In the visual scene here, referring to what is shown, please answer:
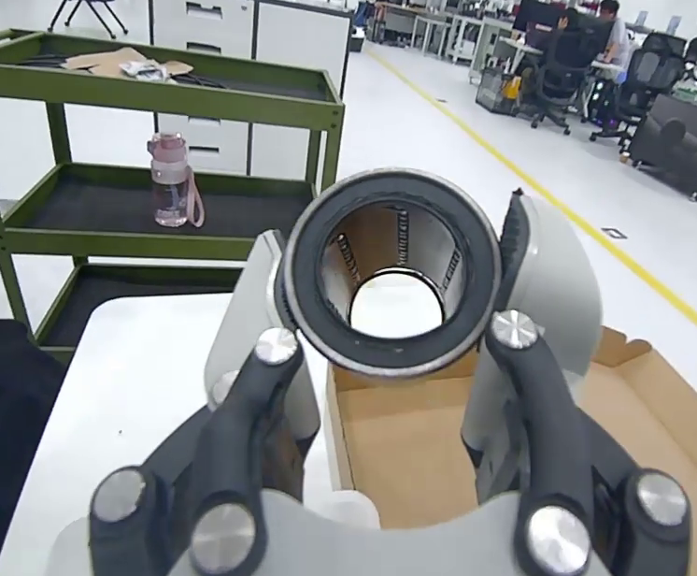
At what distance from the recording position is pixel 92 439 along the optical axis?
0.461 meters

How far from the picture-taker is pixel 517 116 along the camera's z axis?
3.792 meters

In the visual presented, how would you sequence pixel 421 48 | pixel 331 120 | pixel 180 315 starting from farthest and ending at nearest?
pixel 421 48
pixel 331 120
pixel 180 315

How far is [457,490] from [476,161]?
2597 mm

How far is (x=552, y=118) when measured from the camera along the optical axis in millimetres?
3652

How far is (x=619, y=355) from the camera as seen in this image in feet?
1.853

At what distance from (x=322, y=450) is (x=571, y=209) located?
230.7cm

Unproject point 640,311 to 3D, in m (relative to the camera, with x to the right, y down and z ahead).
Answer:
(1.120, 0.104, 1.605)

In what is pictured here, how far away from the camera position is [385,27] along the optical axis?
205.03 inches

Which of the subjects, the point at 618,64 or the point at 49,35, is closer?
the point at 49,35

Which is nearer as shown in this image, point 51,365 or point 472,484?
point 472,484

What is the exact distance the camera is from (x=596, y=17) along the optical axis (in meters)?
3.038

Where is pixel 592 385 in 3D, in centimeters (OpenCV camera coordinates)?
(28.2, 11.7, 50.2)

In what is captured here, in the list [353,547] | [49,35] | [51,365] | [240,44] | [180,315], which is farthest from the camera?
[240,44]

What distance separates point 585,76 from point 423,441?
3.955 metres

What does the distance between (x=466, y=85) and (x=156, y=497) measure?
5034mm

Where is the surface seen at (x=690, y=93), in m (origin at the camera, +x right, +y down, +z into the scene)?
(2.612, -1.479, 2.897)

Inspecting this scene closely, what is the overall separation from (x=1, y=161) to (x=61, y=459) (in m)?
2.093

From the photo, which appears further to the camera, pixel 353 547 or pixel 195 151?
pixel 195 151

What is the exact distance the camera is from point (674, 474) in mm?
431

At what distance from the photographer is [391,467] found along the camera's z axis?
449mm

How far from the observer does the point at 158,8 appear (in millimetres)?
1442

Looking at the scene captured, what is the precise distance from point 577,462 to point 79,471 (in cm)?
47.5
